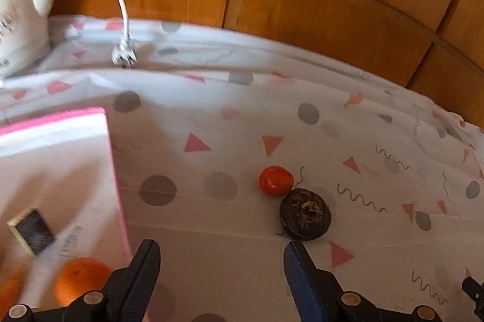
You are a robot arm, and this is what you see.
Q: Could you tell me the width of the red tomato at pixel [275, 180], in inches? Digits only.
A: 1.2
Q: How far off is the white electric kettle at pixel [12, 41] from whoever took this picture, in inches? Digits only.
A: 9.7
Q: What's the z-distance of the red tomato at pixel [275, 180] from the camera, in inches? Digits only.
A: 8.9
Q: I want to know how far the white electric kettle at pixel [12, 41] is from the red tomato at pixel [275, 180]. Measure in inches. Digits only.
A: 14.6
